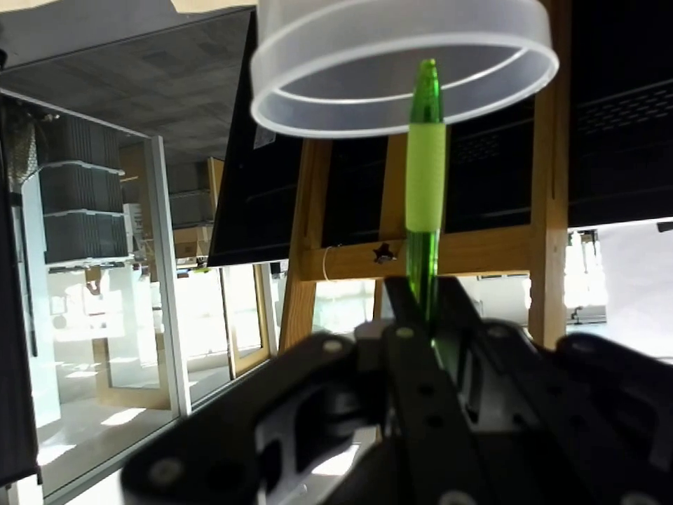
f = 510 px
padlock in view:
no
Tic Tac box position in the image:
not in the image
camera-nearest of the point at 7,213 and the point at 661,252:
the point at 7,213
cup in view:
yes
